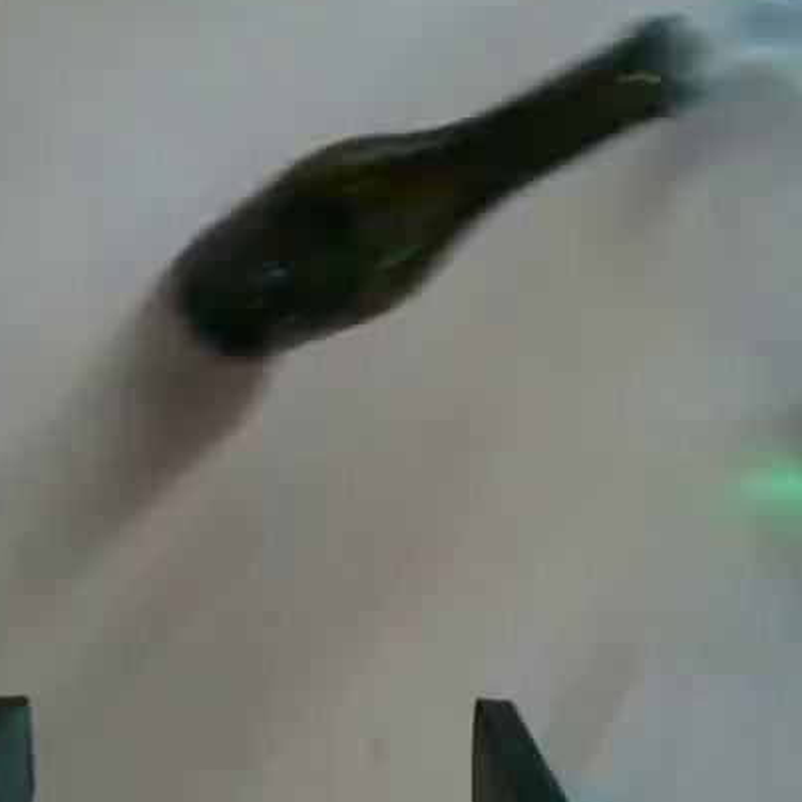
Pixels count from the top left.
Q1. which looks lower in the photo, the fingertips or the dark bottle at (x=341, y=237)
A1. The fingertips

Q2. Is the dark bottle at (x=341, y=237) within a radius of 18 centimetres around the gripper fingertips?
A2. No

